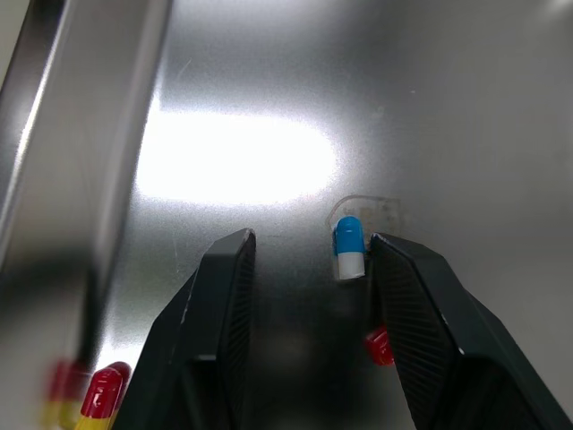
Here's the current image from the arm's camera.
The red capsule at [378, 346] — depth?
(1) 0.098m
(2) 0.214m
(1) 0.098m
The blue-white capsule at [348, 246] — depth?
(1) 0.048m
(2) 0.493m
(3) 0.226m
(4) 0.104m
(4) 0.104m
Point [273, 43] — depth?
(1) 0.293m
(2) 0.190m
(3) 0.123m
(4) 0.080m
(3) 0.123m
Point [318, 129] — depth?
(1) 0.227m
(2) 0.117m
(2) 0.117m
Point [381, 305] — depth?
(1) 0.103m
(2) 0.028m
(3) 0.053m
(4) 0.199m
(1) 0.103m
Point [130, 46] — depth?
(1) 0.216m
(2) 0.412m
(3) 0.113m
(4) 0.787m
(3) 0.113m
